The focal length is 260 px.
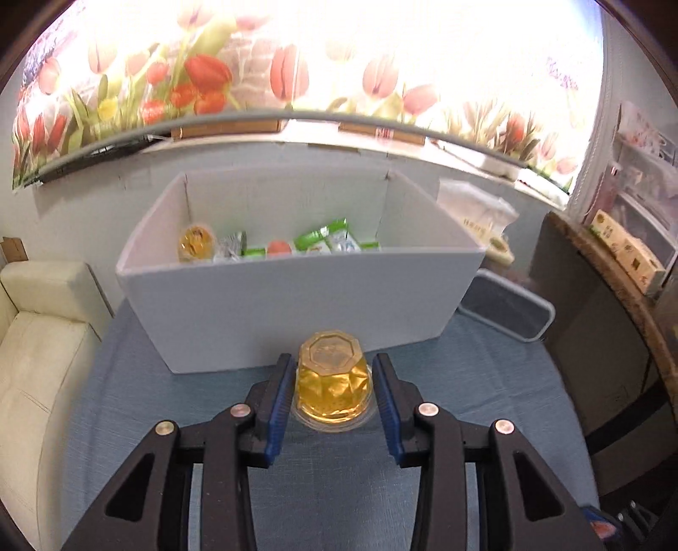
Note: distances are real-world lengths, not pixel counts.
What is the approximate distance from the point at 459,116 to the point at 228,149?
0.425 meters

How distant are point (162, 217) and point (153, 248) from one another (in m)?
0.040

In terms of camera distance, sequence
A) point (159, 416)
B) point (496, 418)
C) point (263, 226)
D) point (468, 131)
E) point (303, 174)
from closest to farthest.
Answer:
point (159, 416) → point (496, 418) → point (303, 174) → point (263, 226) → point (468, 131)

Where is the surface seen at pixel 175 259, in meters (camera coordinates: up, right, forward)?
(0.036, -0.176, 0.248)

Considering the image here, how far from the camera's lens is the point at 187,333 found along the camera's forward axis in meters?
0.171

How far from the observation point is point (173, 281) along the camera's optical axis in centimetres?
13.8

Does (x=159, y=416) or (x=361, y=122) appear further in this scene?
(x=361, y=122)

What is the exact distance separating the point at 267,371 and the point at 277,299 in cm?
8.7

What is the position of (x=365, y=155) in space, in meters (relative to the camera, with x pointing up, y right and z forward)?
(0.240, 0.053, 0.411)

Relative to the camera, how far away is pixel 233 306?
6.51 inches

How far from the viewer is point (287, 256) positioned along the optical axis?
152mm

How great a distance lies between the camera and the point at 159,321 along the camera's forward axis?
0.156 m

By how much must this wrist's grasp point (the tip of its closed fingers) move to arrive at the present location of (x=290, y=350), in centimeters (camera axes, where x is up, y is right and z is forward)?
(-1.5, -3.8, 8.6)

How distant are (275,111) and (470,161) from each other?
0.449 meters

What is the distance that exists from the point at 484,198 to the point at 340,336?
0.281 metres

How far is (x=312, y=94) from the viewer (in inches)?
12.60

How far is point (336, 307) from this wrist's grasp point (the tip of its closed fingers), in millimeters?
67

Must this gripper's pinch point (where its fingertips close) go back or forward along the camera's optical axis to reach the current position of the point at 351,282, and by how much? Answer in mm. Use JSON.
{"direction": "forward", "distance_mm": 49}

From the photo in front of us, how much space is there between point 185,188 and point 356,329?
10.62 inches

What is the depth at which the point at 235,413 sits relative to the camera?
74 millimetres

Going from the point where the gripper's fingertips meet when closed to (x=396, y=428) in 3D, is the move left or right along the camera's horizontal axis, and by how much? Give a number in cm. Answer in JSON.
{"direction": "right", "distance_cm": 1.9}

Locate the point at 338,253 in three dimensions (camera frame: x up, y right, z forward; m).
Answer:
(0.024, 0.002, 0.160)

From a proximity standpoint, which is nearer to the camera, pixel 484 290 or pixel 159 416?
pixel 159 416

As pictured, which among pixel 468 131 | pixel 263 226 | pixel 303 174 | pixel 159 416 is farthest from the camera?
pixel 468 131

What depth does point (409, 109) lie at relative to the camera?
35.2 cm

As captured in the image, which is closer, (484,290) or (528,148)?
(484,290)

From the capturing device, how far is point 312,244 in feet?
1.138
